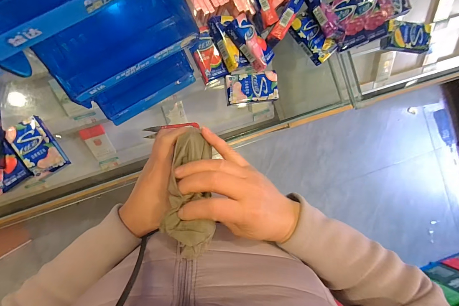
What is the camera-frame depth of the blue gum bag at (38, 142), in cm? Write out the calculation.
Opposite edges: (19, 122), (54, 171)
Actual size across the view ≈ 9.8 cm
Size in pixels = √((54 - 19)² + (171 - 122)²) = 60 px
Focal length ≈ 240 px
Distance from the camera = focal length × actual size / size in pixels = 240 × 9.8 / 60 = 39.2 cm
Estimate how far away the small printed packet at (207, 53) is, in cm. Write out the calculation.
Opposite edges: (199, 29), (222, 78)
Actual size across the view ≈ 9.4 cm
Size in pixels = √((222 - 199)² + (78 - 29)²) = 54 px
Distance from the camera = focal length × actual size / size in pixels = 240 × 9.4 / 54 = 41.8 cm
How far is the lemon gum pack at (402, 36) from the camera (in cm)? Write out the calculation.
Opposite edges: (380, 41), (429, 46)
Actual size across the view ≈ 9.8 cm
Size in pixels = √((429 - 380)² + (46 - 41)²) = 49 px
Distance from the camera = focal length × actual size / size in pixels = 240 × 9.8 / 49 = 48.0 cm
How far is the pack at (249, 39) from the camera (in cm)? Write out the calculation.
Opposite edges: (232, 19), (266, 65)
Actual size across the view ≈ 9.9 cm
Size in pixels = √((266 - 232)² + (65 - 19)²) = 57 px
Distance from the camera = focal length × actual size / size in pixels = 240 × 9.9 / 57 = 41.7 cm
